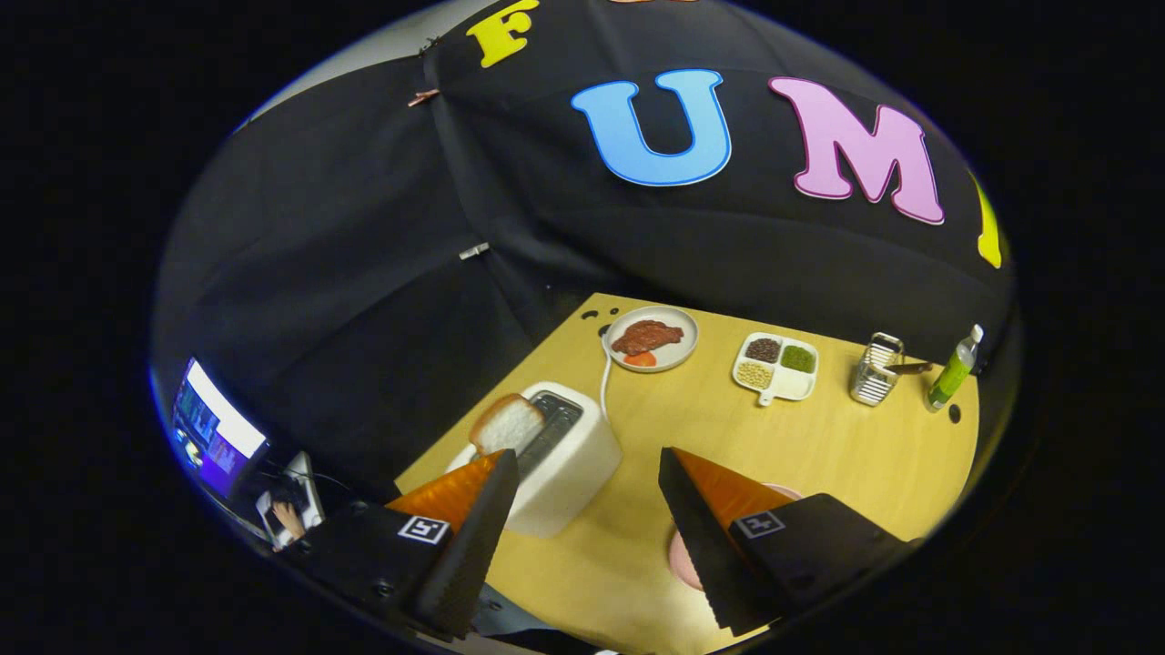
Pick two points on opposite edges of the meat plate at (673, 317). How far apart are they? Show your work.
True size ~ 21.2 cm
Opposite edges: (602, 339), (697, 339)
Apparent size = 697 - 602 = 95 px
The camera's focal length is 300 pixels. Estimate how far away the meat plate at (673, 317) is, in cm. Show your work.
Depth = focal length * true size / apparent size = 300 * 21.2 / 95 = 66.9 cm
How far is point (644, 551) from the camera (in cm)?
29.7
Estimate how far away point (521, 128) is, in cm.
55.7
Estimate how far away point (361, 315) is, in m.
0.626
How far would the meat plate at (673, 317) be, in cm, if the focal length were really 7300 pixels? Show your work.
Depth = focal length * true size / apparent size = 7300 * 21.2 / 95 = 1629.1 cm
